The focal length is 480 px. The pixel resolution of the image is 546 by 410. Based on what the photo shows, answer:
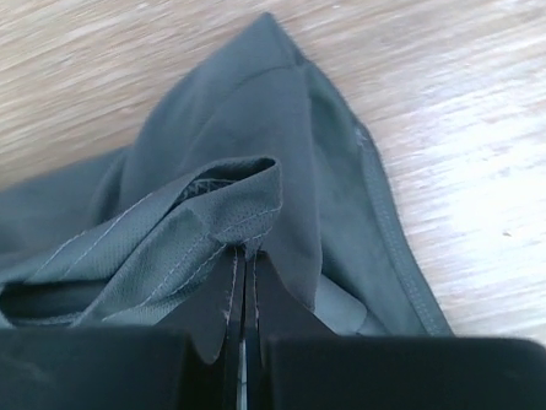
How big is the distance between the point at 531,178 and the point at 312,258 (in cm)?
12.3

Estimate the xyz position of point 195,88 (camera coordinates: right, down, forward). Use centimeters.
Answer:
(-4.2, -6.3, 25.9)

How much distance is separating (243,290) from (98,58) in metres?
0.210

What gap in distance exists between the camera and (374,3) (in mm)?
245

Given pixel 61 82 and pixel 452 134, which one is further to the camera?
pixel 61 82

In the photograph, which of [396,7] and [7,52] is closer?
[396,7]

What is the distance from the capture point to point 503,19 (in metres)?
0.239

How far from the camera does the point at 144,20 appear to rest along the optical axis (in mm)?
260

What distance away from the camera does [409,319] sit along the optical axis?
270mm

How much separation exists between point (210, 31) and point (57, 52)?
0.299 feet

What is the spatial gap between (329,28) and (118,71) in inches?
4.69

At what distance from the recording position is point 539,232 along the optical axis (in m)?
0.258

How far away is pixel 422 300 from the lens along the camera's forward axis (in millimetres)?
268

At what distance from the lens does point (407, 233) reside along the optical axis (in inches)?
10.48

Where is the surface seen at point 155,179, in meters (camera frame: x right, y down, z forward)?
(-0.066, -0.014, 0.265)

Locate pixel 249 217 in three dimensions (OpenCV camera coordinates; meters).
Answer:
(-0.007, 0.004, 0.151)

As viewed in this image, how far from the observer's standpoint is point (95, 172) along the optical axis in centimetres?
27.9

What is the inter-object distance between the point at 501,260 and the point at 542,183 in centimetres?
4.6

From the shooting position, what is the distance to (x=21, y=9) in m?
0.267

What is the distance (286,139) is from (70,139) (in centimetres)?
13.2
